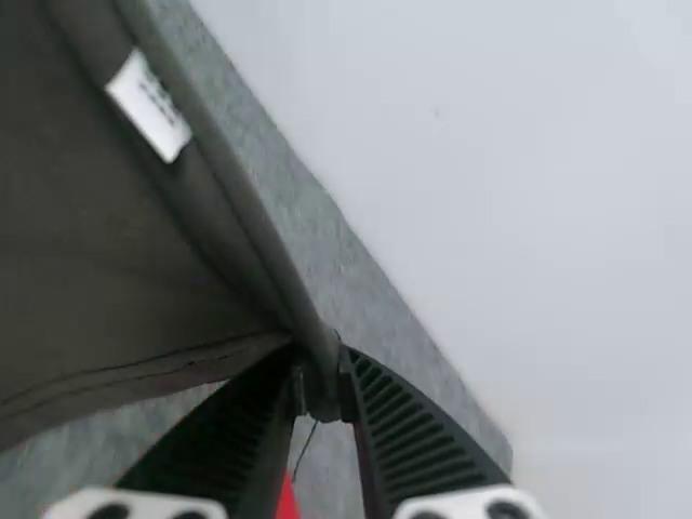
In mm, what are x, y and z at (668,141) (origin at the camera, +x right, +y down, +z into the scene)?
(239, -91, 375)

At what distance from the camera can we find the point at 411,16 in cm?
38.1

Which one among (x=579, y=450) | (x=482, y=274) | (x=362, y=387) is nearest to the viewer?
(x=362, y=387)

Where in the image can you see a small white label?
(149, 91)

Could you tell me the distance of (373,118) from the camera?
0.44 meters

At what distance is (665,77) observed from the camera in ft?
1.15

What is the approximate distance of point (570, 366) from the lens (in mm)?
573

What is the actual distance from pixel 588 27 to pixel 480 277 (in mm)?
257

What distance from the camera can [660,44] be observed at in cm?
33.9

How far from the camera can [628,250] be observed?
449 millimetres

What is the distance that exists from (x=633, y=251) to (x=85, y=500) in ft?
1.57

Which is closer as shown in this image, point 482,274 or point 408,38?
point 408,38

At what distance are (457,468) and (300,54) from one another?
40.7cm

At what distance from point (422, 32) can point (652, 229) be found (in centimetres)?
26.0

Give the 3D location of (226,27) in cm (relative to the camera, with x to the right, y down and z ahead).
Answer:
(-11.2, -20.0, 42.0)

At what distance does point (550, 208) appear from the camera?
44.3 cm

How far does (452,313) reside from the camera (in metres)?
0.57

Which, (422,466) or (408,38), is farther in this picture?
(408,38)
